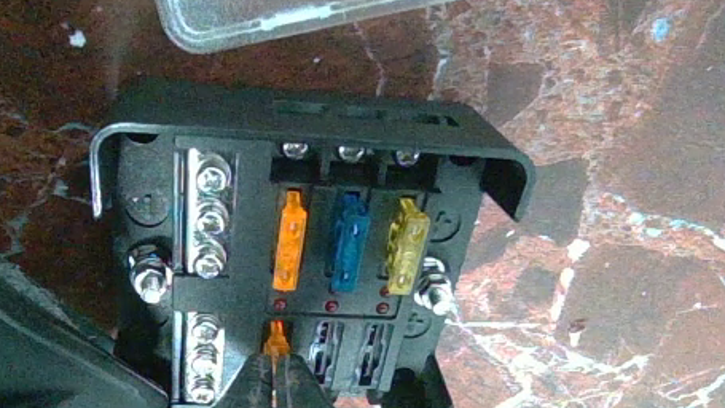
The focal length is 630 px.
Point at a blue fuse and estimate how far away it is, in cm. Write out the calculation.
Location: (349, 227)
Edges: (342, 292), (355, 194)
Size in pixels = √((355 − 342)² + (292 − 194)²) = 99 px
True size ≈ 2.1 cm
Distance from the camera = focal length × true size / size in pixels = 630 × 2.1 / 99 = 13.4 cm
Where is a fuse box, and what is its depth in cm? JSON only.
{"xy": [314, 214], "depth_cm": 13.3}
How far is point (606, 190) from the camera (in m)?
0.164
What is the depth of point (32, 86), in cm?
13.9
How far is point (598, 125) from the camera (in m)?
0.154
